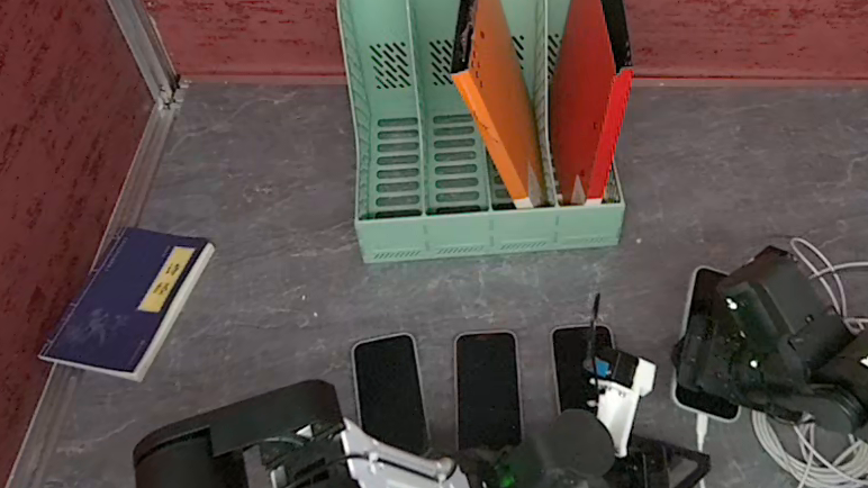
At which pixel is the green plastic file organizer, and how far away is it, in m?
(430, 183), 1.112 m
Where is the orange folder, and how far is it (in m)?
(490, 81), 0.858 m
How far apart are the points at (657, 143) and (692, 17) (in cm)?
19.1
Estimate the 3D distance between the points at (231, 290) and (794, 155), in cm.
77.9
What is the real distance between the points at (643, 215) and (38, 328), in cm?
75.6
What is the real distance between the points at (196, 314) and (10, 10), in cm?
40.2
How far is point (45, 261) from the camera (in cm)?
97.8
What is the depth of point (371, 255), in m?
1.019
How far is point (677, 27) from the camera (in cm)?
119.6
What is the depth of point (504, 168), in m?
0.926
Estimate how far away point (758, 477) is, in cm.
87.0
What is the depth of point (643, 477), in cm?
71.2
